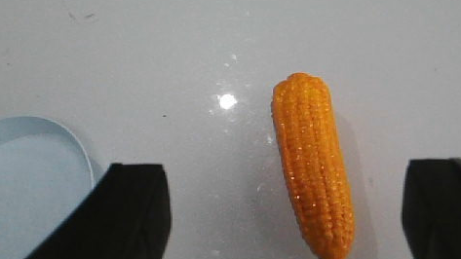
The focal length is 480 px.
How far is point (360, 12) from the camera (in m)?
0.430
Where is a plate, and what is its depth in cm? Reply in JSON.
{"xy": [30, 171], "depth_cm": 41.5}
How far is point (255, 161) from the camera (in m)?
0.377
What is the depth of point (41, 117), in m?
0.419
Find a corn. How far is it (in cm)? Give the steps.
Location: (308, 139)
Opposite edges: (285, 177), (343, 164)
Span in pixels = √((343 − 285)² + (177 − 164)²) = 59 px
True span ≈ 4.1 cm
Depth = focal length × true span ÷ span in pixels = 480 × 4.1 ÷ 59 = 33.4 cm
